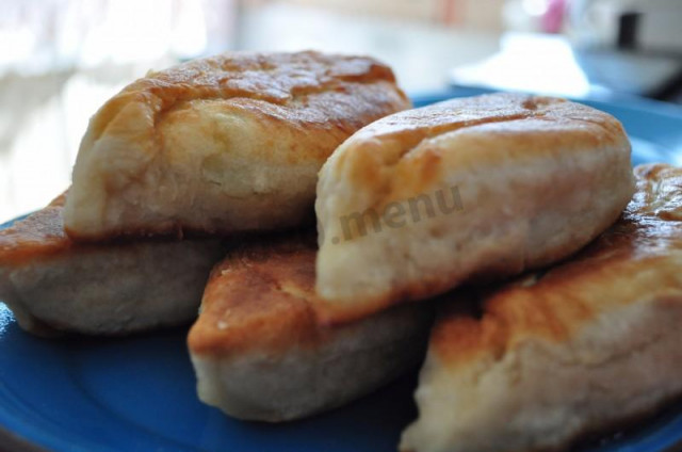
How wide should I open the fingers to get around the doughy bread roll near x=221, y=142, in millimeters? 48 mm.
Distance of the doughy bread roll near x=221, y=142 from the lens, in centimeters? 28.4 cm.
